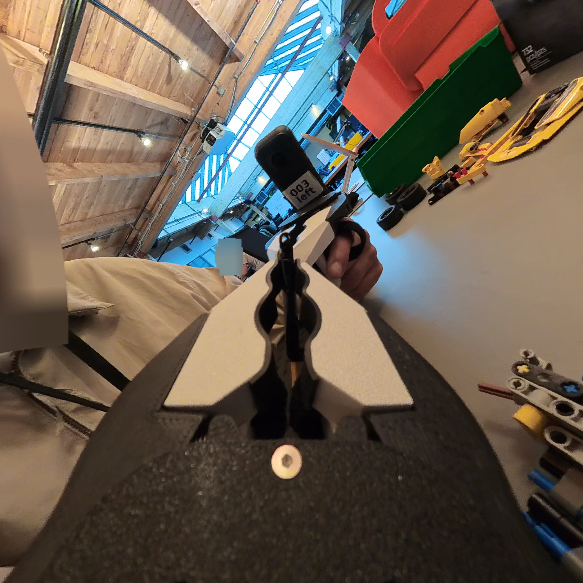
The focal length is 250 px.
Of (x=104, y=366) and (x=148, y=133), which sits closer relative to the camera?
(x=104, y=366)

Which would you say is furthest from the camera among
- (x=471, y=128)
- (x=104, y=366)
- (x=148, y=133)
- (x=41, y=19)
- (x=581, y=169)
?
(x=148, y=133)

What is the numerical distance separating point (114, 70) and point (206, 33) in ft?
4.968

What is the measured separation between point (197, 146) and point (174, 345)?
5599mm

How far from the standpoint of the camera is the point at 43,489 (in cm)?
21.6

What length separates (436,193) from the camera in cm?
37.7

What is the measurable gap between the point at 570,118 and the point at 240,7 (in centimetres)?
531.6

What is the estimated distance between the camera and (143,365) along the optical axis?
1.045ft

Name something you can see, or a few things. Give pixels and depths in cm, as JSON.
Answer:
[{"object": "green bin", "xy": [445, 127], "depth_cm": 46.8}]

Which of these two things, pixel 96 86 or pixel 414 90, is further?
pixel 96 86

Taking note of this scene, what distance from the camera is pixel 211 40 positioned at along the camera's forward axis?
3666mm

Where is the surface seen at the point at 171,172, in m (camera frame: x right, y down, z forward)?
(-2.401, -2.378, 4.950)

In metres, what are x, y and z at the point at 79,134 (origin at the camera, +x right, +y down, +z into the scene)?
(-2.678, -1.978, 3.136)

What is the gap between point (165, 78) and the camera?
3545 mm

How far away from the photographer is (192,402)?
6.5 cm

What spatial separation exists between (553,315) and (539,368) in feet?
0.208

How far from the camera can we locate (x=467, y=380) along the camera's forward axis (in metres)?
0.158

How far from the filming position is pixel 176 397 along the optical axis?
0.216ft
